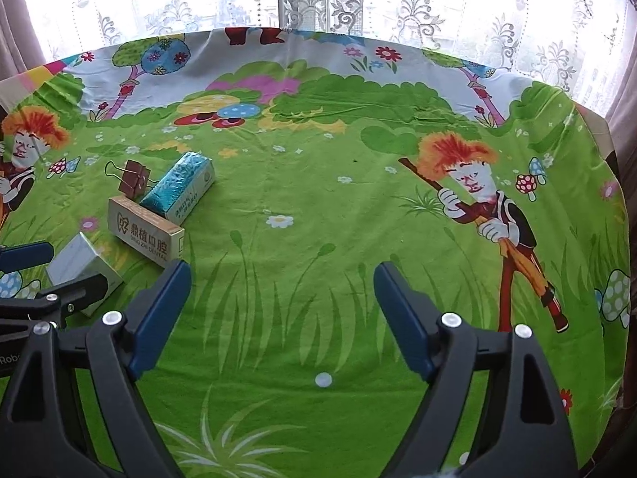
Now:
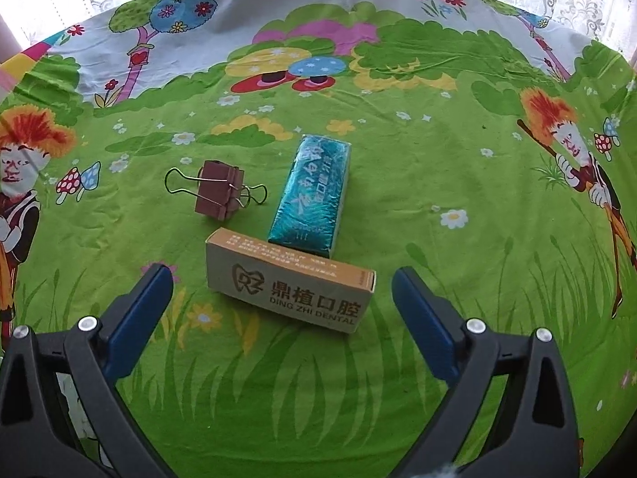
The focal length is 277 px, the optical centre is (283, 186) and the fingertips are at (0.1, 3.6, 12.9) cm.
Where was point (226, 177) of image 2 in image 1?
[137, 171]
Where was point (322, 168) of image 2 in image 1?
[184, 170]
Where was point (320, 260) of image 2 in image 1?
[157, 217]
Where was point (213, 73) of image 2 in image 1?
[169, 109]
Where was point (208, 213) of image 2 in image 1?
[125, 192]
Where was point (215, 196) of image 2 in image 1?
[130, 181]
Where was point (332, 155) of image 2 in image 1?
[193, 164]
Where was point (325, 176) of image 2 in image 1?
[182, 174]
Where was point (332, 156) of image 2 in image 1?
[193, 164]
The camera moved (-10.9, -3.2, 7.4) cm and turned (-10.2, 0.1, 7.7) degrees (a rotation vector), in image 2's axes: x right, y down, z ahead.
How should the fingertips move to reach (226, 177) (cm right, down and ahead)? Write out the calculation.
Match in image 1: (137, 171)
Lens distortion: too large to triangulate
Depth by eye ≈ 15.7 cm
Right of the camera = (x - centre x) · depth / focal length = (226 - 283) · 15.7 / 277 = -3.2 cm
Down from the camera = (y - centre y) · depth / focal length = (177 - 186) · 15.7 / 277 = -0.5 cm
From the fingertips = (right, down, depth) - fingertips = (-3.2, -0.5, 15.7) - (0.1, 3.6, 12.9) = (-3.3, -4.1, 2.8) cm
Between the fingers? no
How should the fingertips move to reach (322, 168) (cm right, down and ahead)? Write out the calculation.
Match in image 1: (184, 170)
Lens distortion: small
Without the rotation = (184, 170) rotated by (10.2, -0.1, -7.7) degrees = (177, 134)
Parallax in x = 177 - 322 = -145 px
Pixels from centre = 177 - 283 = -106 px
Depth = (focal length · move right - pixels from centre · move ahead) / parallax = (277 · (-10.9) - (-106) · 7.4) / (-145) = (-3019.3 - (-784.4)) / (-145) = -2234.9 / (-145) = 15.4 cm
Right of the camera = (x - centre x) · depth / focal length = (322 - 283) · 15.4 / 277 = 2.2 cm
Down from the camera = (y - centre y) · depth / focal length = (168 - 186) · 15.4 / 277 = -1.0 cm
From the fingertips = (right, down, depth) - fingertips = (2.2, -1.0, 15.4) - (0.1, 3.6, 12.9) = (2.1, -4.6, 2.5) cm
Between the fingers? no
